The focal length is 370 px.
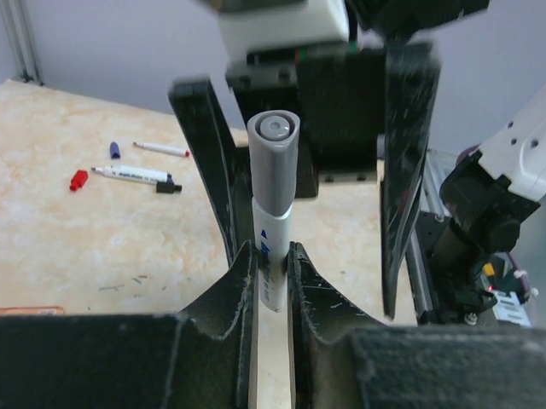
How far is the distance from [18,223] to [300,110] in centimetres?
39.5

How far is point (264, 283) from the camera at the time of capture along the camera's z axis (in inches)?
5.33

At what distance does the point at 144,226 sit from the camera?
0.451m

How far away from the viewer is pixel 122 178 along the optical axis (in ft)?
1.671

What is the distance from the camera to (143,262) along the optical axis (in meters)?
0.411

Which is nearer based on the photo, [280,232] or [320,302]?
[320,302]

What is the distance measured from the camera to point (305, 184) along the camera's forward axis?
22.4 centimetres

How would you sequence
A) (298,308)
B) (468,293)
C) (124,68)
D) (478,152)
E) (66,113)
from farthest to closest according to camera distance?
(124,68) > (66,113) > (468,293) > (478,152) > (298,308)

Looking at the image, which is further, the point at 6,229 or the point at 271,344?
the point at 6,229

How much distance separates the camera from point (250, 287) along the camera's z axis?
9.9cm

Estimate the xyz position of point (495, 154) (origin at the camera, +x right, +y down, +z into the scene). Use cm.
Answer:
(22.8, -5.1, 37.5)

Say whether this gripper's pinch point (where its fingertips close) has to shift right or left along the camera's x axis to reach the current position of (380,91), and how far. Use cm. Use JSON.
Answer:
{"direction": "right", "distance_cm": 4.9}

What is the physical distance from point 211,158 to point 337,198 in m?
0.391

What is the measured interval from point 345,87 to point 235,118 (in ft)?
1.906

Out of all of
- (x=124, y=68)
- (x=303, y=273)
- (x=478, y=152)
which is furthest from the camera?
(x=124, y=68)

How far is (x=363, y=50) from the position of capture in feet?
0.519

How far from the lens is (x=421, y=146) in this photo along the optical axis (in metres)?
0.164

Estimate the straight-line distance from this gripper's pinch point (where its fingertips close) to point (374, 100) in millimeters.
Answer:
86

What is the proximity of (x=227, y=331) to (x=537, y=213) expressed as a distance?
2.327 ft

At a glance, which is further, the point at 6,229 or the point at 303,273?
the point at 6,229

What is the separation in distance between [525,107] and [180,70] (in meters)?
0.562

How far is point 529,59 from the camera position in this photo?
1.960 ft

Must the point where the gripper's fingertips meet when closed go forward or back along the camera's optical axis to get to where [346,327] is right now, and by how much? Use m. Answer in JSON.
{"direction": "back", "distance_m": 0.080}

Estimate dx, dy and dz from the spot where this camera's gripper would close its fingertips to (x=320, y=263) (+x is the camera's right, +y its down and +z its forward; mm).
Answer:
(58, 54, 305)

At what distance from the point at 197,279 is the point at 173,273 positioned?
0.091ft

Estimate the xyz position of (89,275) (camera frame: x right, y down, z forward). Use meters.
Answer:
(-0.193, 0.075, 0.386)

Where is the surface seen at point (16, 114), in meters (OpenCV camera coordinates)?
(-0.409, -0.144, 0.584)
